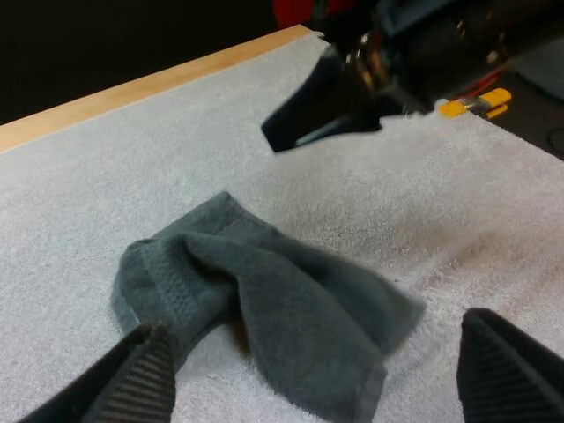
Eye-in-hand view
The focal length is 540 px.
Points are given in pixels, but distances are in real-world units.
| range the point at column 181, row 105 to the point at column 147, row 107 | 4.5 cm |
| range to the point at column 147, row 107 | 71.4 cm |
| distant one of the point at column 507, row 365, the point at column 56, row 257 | the point at column 56, row 257 |
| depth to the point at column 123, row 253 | 52.2 cm |
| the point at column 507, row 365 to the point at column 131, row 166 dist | 59.2 cm |
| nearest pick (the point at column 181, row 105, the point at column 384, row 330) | the point at column 384, row 330 |
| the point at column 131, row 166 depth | 62.7 cm |
